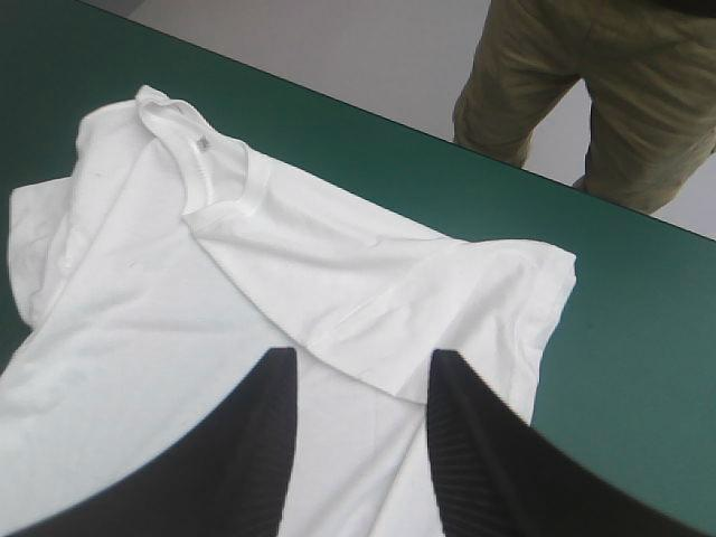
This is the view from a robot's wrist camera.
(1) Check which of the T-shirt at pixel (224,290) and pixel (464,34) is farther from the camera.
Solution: pixel (464,34)
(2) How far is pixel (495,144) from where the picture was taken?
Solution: 96.7 centimetres
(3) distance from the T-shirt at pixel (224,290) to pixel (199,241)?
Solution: 6.2 centimetres
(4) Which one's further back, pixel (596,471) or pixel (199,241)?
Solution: pixel (199,241)
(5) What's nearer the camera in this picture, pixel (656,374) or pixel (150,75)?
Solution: pixel (656,374)
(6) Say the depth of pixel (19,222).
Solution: 57.0 centimetres
